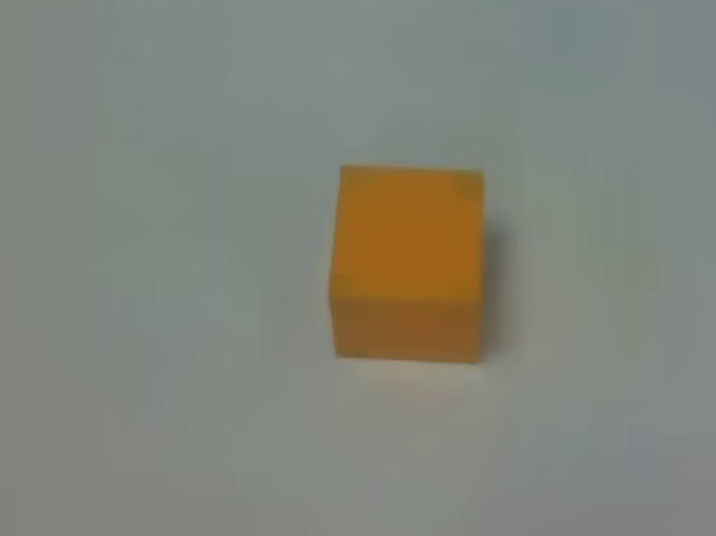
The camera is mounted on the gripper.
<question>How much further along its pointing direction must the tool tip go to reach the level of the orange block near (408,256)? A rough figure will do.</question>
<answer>22 centimeters</answer>
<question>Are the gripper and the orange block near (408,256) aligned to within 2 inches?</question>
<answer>no</answer>
